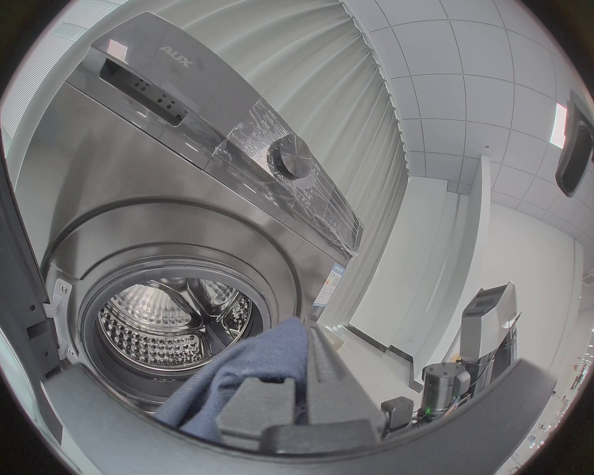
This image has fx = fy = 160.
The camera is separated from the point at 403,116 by 154cm.
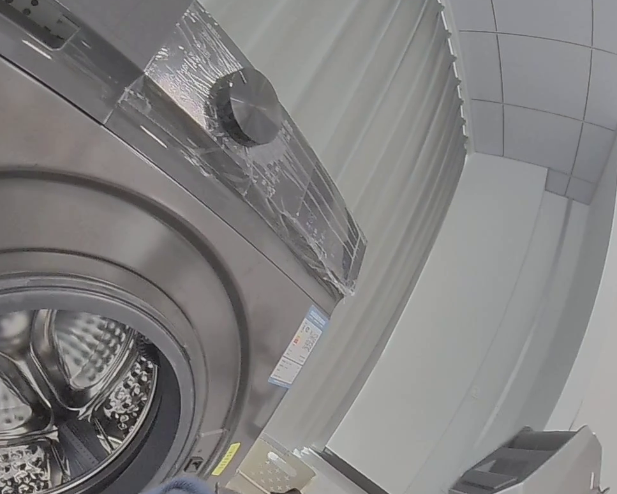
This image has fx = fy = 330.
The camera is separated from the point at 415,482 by 208cm.
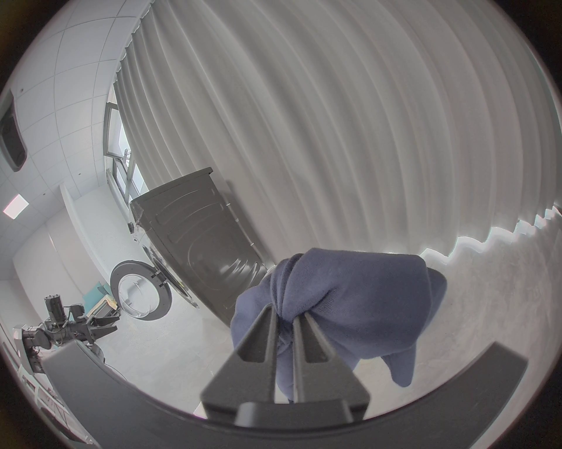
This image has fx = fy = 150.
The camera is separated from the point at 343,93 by 43cm.
